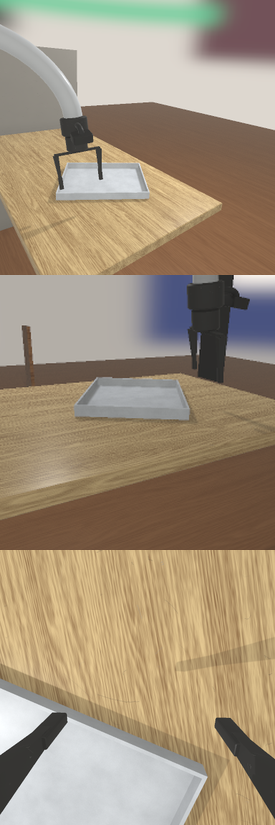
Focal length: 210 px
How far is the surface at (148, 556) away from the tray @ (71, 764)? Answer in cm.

approximately 24.2 cm

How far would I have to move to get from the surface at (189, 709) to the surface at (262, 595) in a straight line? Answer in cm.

approximately 13.3 cm

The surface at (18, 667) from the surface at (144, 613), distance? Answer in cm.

approximately 15.6 cm

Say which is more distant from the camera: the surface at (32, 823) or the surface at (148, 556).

the surface at (32, 823)

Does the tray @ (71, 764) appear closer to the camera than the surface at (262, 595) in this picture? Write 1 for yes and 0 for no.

0

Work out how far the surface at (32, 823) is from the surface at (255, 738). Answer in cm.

approximately 28.7 cm

